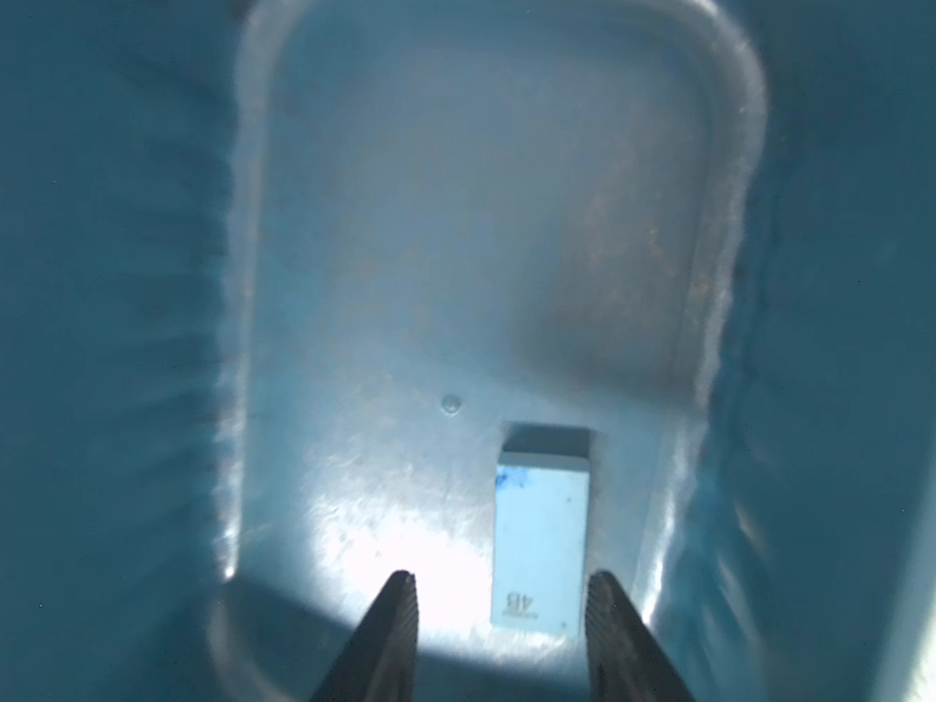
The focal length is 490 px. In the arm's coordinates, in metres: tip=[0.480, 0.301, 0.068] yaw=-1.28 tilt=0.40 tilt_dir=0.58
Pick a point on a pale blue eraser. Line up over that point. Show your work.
Pale blue eraser: at (544, 482)
Spot straight below the gripper: (523, 519)
Gap right in the picture ≈ 0.006 m
Gap up in the picture ≈ 0.010 m
Picture right, in the arm's axes = (cos(yaw), sin(yaw)) = (cos(-1.28), sin(-1.28)) = (0.287, -0.958)
Picture up, in the arm's axes = (-sin(yaw), cos(yaw)) = (0.958, 0.287)
Move = gap right · picture right + gap up · picture up = 0.006 · (0.287, -0.958) + 0.010 · (0.958, 0.287) = (0.011, -0.003) m
New position = tip + move = (0.480, 0.301) + (0.011, -0.003) = (0.491, 0.298) m
Length of the move = √(0.011² + (-0.003)²) = 0.011 m
Lined up before the move (within 0.02 m)? 0.011 < 0.02, so yes
